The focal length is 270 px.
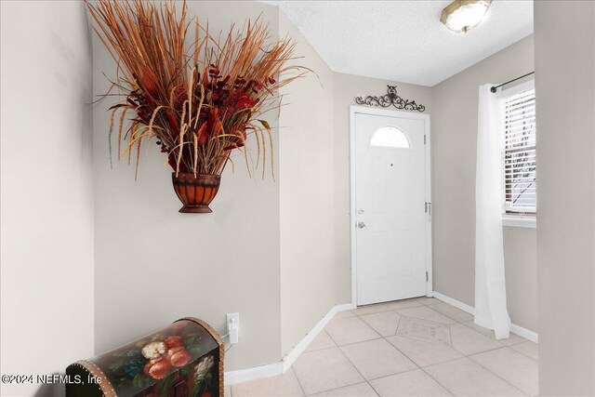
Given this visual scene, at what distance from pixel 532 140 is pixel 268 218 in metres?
2.16

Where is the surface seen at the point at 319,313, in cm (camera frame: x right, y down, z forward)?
(19, 101, 236)

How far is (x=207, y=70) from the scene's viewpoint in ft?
4.06

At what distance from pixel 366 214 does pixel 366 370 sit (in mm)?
1475

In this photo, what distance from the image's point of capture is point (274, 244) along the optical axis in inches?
68.3

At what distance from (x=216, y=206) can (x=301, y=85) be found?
1.14m

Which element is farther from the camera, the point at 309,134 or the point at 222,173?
the point at 309,134

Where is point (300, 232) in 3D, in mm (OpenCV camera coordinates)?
(25, 262, 2041)

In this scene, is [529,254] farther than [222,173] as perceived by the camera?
Yes

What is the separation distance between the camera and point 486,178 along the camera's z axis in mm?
2268

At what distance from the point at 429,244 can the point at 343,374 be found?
1918 mm

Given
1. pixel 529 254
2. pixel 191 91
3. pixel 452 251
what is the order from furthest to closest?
pixel 452 251, pixel 529 254, pixel 191 91

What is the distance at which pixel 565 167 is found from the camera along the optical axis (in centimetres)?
87

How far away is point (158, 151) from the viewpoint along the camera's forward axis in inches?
60.2

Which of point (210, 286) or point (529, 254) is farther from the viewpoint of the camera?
point (529, 254)

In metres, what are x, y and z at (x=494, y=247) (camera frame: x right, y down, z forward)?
(1.63, 0.41, 2.22)

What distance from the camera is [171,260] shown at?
155 cm

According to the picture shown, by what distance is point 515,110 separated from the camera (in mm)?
2264

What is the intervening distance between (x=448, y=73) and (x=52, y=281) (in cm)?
349

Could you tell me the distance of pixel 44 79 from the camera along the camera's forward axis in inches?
38.2

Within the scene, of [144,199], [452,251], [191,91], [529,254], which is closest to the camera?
[191,91]

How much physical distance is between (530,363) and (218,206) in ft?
7.69

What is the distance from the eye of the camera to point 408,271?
9.93ft
